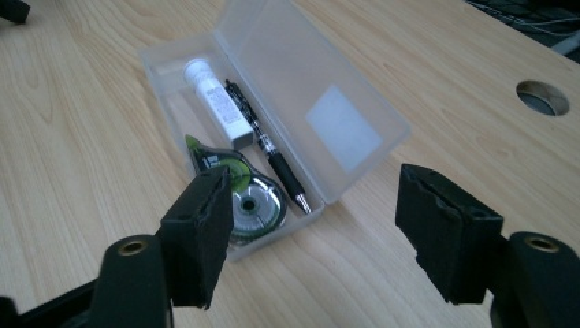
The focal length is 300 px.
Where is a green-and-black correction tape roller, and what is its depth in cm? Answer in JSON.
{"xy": [259, 200], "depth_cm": 20.2}
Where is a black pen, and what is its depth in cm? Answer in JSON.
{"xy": [294, 189], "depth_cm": 21.8}
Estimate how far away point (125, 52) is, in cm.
29.4
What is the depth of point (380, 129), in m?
0.175
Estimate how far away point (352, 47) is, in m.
0.320
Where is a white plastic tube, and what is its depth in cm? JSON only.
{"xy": [229, 118], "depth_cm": 22.9}
